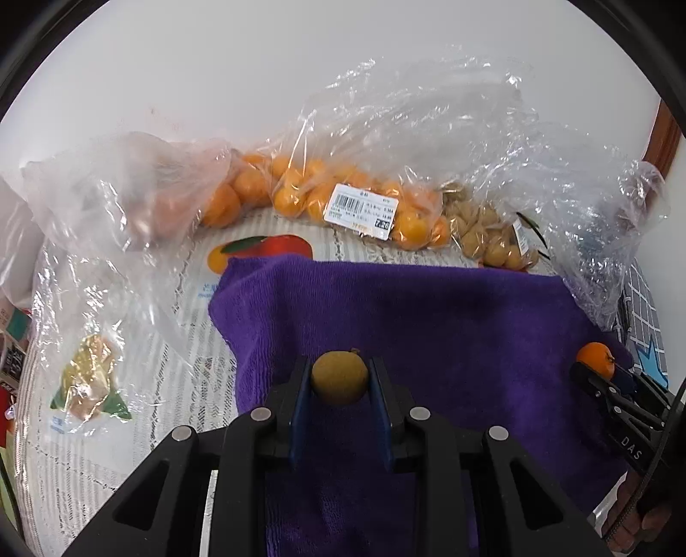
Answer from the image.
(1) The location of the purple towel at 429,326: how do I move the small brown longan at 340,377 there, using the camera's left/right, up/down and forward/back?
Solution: right: 6cm, up: 1cm, forward: 7cm
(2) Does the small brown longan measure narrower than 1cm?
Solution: no
